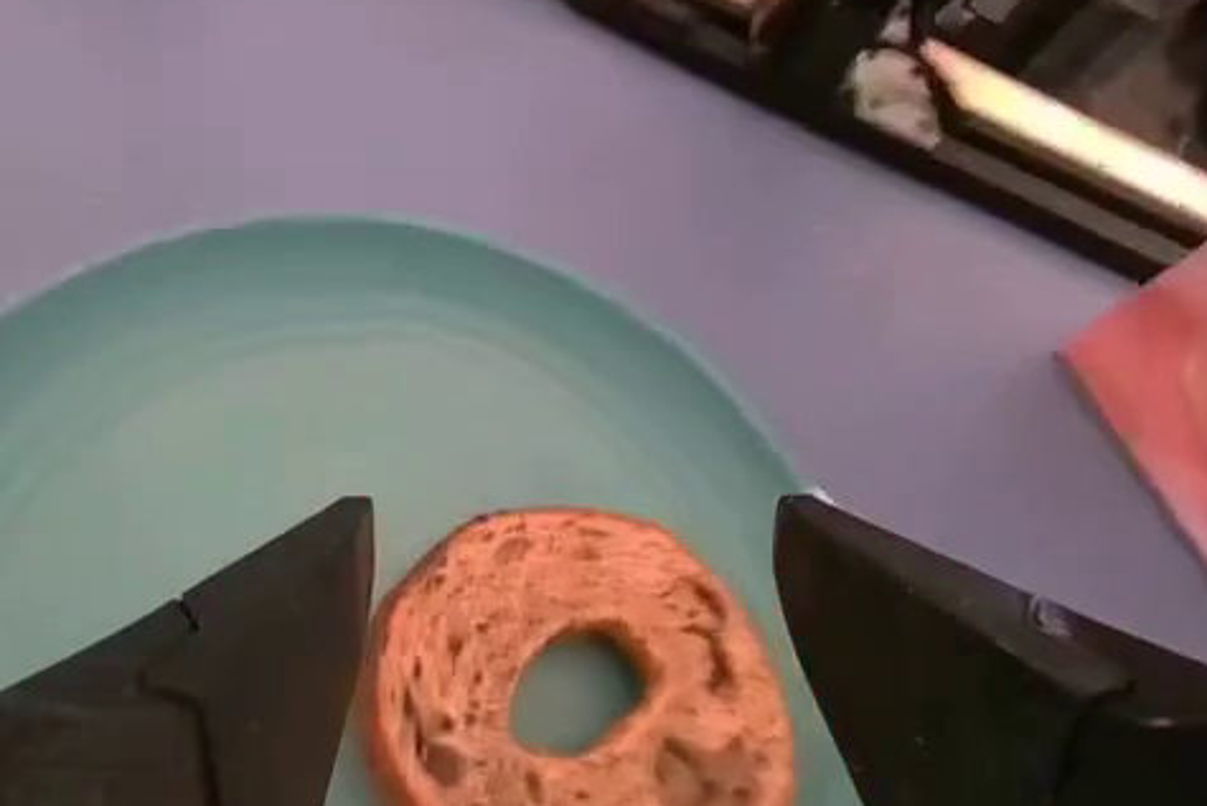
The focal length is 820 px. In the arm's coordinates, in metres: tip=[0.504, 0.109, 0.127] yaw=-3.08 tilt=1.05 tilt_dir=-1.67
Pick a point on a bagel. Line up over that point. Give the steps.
Bagel: pixel (583, 672)
Spot straight below the gripper: (430, 711)
Error right in the picture ≈ 0.044 m
Error up in the picture ≈ 0.019 m
Picture right, in the arm's axes = (cos(yaw), sin(yaw)) = (cos(-3.08), sin(-3.08)) = (-0.998, -0.062)
Picture up, in the arm's axes = (-sin(yaw), cos(yaw)) = (0.062, -0.998)
Move = error right × picture right + error up × picture up = 0.044 × (-0.998, -0.062) + 0.019 × (0.062, -0.998) = (-0.043, -0.022) m
Goal = tip + move = (0.504, 0.109) + (-0.043, -0.022) = (0.461, 0.087) m
Distance to move = √((-0.043)² + (-0.022)²) = 0.048 m
Lined up already (within 0.02 m)? 0.048 ≥ 0.02, so no
